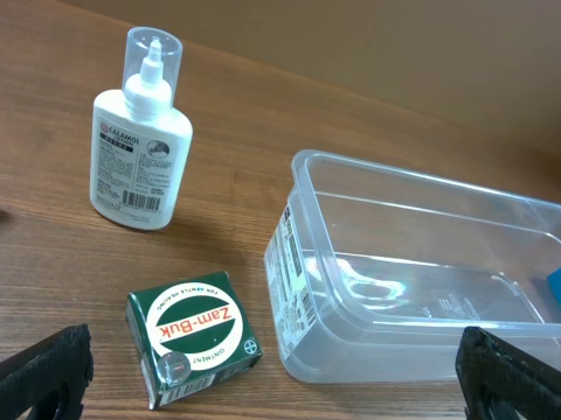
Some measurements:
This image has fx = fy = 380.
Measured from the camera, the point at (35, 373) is 0.074 m away.
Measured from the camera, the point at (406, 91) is 0.648 m away.
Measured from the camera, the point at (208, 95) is 0.461 m away.
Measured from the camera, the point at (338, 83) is 0.624 m away.
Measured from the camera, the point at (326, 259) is 0.199 m away.
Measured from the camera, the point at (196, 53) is 0.533 m away.
